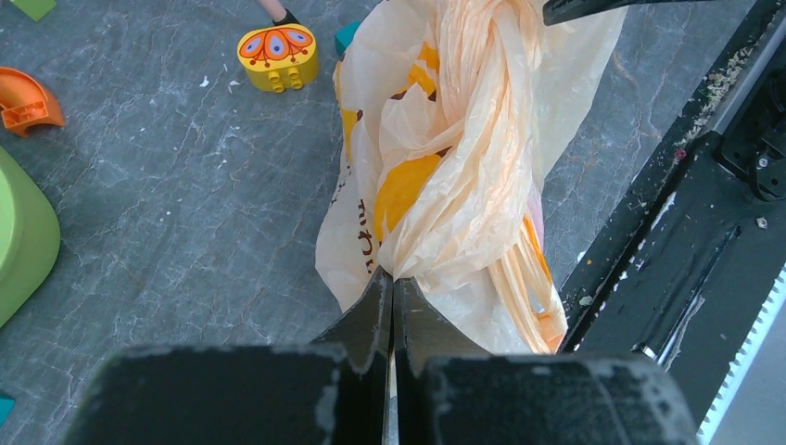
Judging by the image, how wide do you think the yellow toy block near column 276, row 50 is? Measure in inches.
That'd be about 2.3 inches.
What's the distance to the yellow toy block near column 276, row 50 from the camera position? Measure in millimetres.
323 millimetres, roughly.
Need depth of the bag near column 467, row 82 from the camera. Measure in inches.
About 5.7 inches.
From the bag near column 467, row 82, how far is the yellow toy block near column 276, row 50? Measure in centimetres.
About 23.4 centimetres, straight-line.
